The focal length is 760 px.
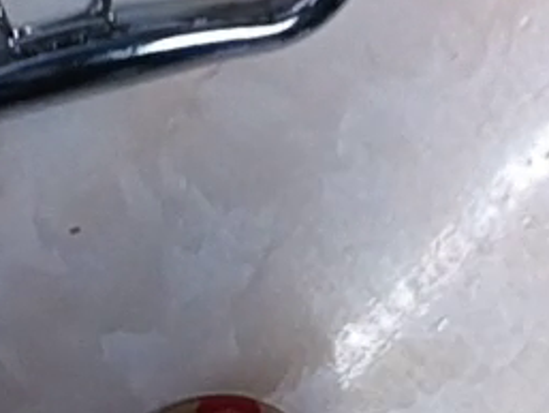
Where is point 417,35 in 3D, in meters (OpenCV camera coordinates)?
(0.026, -0.031, 0.133)

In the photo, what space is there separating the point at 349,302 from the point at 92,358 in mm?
47

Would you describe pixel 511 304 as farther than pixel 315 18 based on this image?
Yes

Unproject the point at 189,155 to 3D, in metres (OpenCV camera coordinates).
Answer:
(-0.015, -0.009, 0.128)

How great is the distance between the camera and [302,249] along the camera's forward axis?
13.3 cm

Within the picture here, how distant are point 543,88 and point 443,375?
5.8 centimetres

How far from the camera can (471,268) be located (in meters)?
0.14

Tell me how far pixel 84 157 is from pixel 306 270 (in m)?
0.04

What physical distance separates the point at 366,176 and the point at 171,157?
3.5 centimetres

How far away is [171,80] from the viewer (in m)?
0.13

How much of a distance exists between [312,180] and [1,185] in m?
0.05

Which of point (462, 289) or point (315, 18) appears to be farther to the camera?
point (462, 289)

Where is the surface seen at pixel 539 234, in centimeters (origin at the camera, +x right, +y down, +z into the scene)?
(5.2, 0.6, 14.2)

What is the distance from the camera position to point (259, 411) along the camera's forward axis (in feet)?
0.44

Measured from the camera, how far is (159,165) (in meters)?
0.13

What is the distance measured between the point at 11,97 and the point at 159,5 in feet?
0.10

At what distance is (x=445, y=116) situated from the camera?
13.6 centimetres

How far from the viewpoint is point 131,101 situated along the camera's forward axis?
12.5cm

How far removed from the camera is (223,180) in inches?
5.09

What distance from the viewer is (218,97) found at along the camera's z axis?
5.04 inches
